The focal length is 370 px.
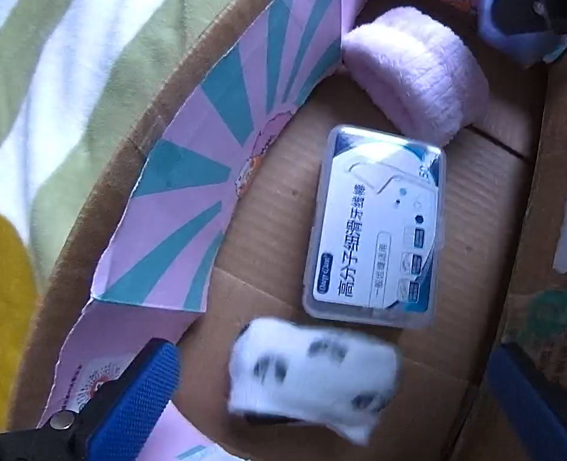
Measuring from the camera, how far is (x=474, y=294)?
18.5 centimetres

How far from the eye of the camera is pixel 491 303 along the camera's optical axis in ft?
0.602

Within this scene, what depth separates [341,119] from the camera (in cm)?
20.6

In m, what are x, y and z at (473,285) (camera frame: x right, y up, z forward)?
(0.107, -0.030, 0.186)

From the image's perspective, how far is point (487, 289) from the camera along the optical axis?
18.5 cm

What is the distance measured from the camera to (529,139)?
19.9 cm

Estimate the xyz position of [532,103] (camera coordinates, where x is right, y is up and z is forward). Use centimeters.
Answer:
(16.9, 9.5, 20.3)

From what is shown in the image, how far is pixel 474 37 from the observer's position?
212mm

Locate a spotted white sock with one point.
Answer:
(313,381)

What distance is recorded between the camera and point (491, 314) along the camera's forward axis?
183 mm

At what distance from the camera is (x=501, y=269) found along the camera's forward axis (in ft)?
0.612
